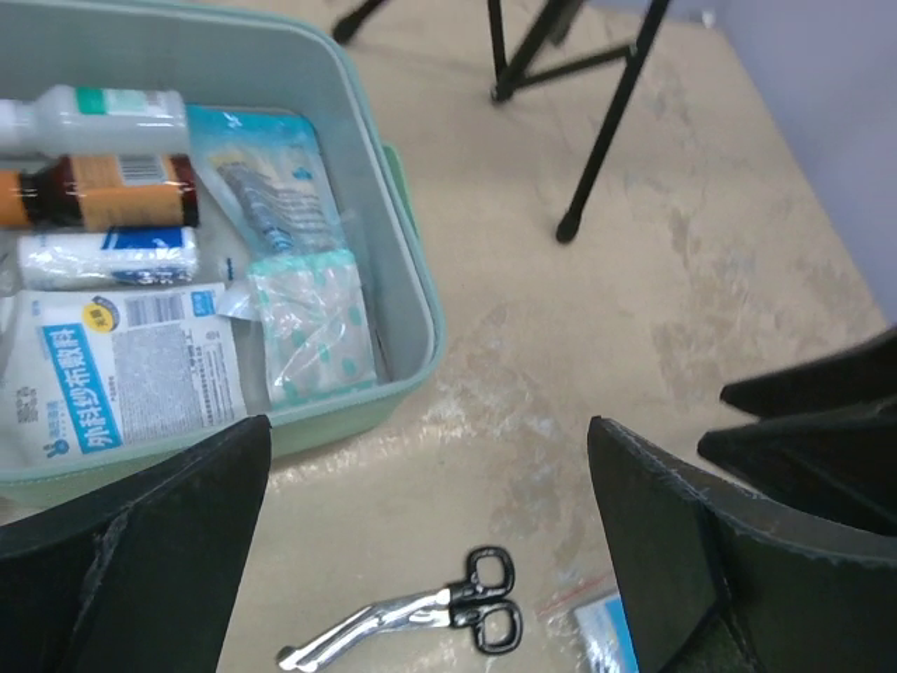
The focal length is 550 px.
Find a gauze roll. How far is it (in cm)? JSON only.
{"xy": [76, 260], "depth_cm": 27.8}
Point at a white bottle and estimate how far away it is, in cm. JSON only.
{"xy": [73, 119], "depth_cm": 29.2}
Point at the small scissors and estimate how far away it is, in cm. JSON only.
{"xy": [463, 603], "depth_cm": 32.7}
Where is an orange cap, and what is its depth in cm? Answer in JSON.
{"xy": [14, 216], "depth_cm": 27.4}
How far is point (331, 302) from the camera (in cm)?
32.2
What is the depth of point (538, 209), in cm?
48.3
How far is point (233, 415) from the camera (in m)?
0.292
